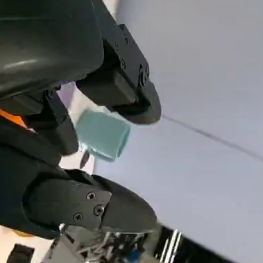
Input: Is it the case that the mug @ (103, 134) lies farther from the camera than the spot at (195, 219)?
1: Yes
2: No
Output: 2
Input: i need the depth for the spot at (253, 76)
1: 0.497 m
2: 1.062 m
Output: 1
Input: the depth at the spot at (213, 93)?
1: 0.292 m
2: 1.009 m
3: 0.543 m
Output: 3
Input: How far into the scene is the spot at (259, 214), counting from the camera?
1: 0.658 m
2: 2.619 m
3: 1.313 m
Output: 1
